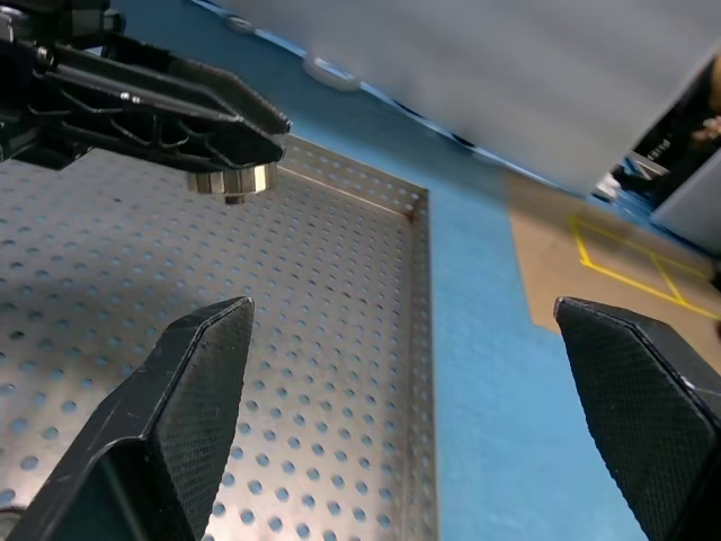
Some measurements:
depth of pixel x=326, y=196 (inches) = 18
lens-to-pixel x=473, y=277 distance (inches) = 18
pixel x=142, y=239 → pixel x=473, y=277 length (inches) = 12
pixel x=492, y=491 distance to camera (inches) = 11
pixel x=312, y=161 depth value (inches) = 18
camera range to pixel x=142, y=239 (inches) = 13
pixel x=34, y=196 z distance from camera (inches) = 13
